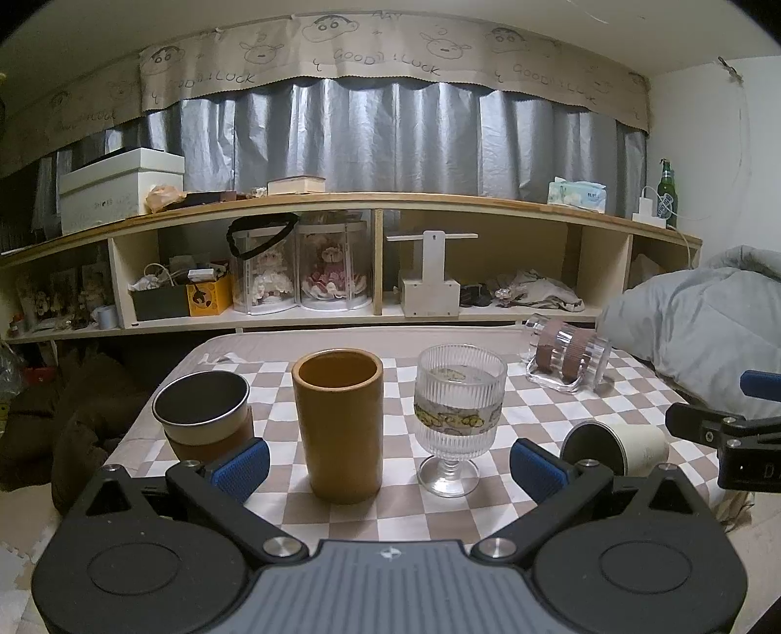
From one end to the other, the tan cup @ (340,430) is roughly 133 millimetres.
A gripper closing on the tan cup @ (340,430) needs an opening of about 64 millimetres.
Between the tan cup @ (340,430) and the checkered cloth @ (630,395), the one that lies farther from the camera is the checkered cloth.
